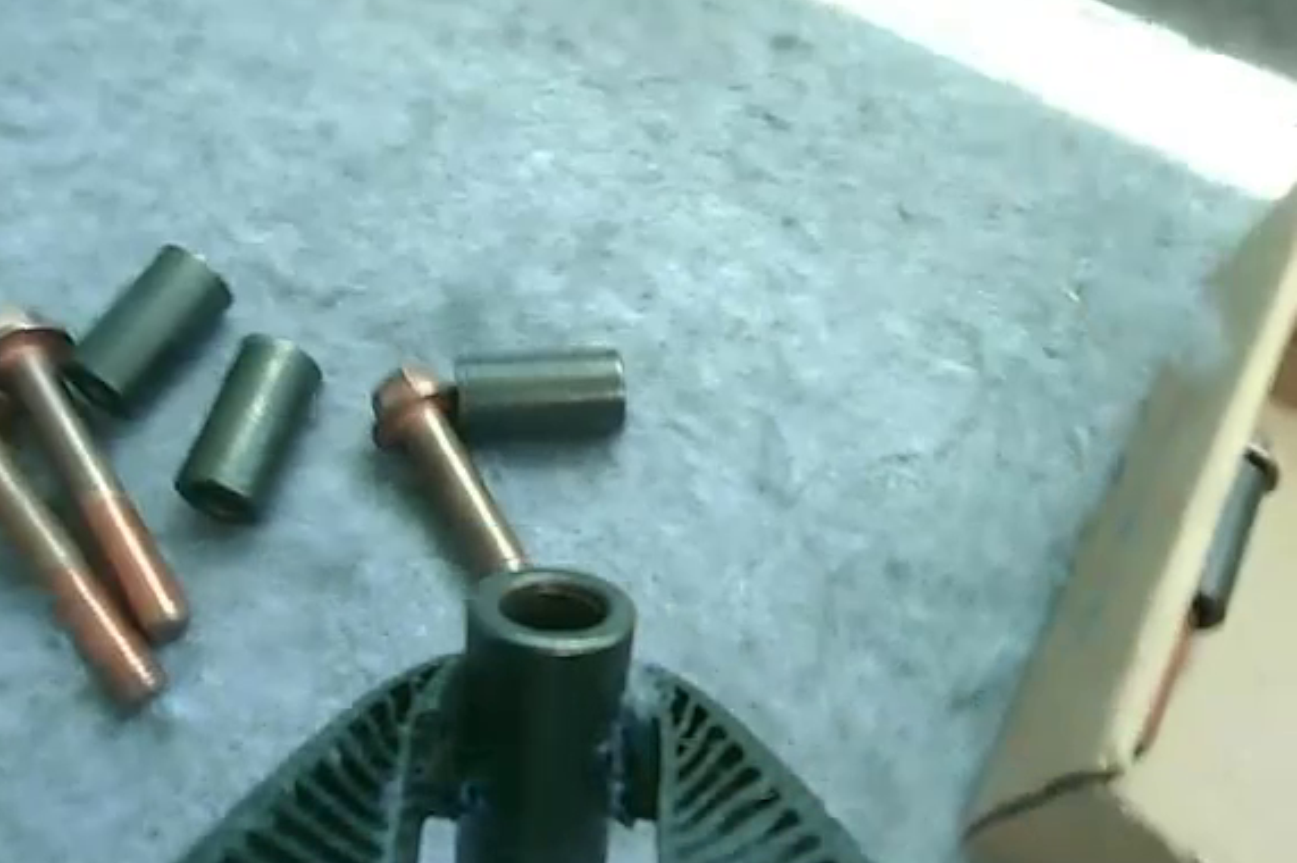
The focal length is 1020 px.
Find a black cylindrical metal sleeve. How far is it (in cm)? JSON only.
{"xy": [230, 473], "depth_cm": 19.3}
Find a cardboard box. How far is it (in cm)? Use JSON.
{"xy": [1164, 836], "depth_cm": 14.1}
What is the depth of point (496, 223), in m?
0.24
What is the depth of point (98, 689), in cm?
18.7
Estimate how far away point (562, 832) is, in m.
0.12
